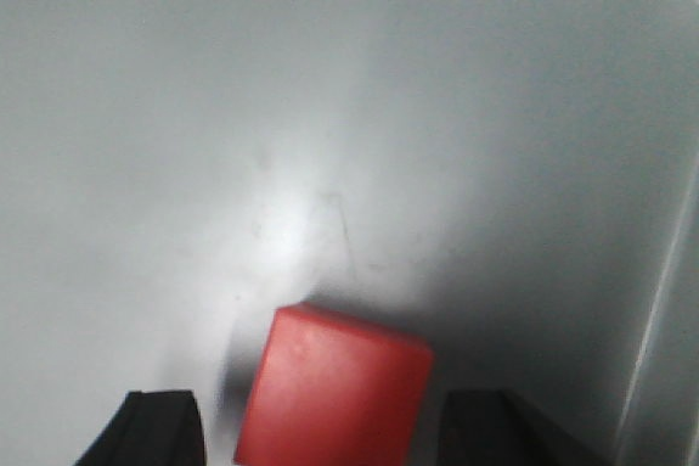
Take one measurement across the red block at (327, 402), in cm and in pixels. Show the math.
True span ~ 3.4 cm
Opposite edges: (256, 381), (413, 429)
Apparent span = sqrt((413 - 256)**2 + (429 - 381)**2) = 164 px
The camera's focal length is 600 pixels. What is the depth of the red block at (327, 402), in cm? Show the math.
Distance = focal length * true span / apparent span = 600 * 3.4 / 164 = 12.4 cm
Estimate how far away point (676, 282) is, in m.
0.15
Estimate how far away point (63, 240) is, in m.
0.17
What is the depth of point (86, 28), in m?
0.17
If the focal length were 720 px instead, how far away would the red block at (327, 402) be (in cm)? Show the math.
Distance = focal length * true span / apparent span = 720 * 3.4 / 164 = 14.9 cm
